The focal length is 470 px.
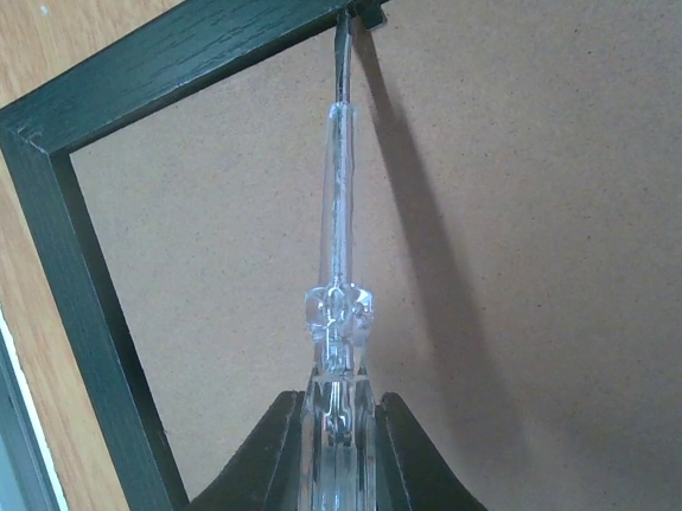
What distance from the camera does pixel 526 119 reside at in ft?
0.368

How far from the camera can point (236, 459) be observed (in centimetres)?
6.3

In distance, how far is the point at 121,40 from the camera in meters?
0.141

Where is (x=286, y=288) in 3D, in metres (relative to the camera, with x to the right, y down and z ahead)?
(-0.016, 0.010, 0.140)

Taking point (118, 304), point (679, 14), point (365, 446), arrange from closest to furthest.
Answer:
1. point (365, 446)
2. point (679, 14)
3. point (118, 304)

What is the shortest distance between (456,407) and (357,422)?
6.3 cm

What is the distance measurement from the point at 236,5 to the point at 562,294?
11.7 centimetres

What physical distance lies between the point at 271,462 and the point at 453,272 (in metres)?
0.077

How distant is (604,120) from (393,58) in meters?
0.053

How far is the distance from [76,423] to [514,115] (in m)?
0.187

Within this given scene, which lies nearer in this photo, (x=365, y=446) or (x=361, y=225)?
(x=365, y=446)

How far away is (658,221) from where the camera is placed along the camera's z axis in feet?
0.351

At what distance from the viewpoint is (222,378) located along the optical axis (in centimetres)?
15.3

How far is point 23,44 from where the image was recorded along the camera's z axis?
156 millimetres

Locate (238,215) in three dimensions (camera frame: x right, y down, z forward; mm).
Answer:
(-31, -12, 141)

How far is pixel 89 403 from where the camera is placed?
0.174 m

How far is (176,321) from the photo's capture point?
155 mm

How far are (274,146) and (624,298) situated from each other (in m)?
0.099

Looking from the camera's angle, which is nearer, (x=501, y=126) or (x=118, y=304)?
(x=501, y=126)

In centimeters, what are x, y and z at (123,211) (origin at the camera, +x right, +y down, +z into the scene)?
(-7.3, -1.5, 15.5)

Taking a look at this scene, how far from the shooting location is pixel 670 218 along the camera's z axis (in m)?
0.106

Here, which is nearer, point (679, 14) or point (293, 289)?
point (679, 14)

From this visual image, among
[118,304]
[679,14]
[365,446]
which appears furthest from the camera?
[118,304]
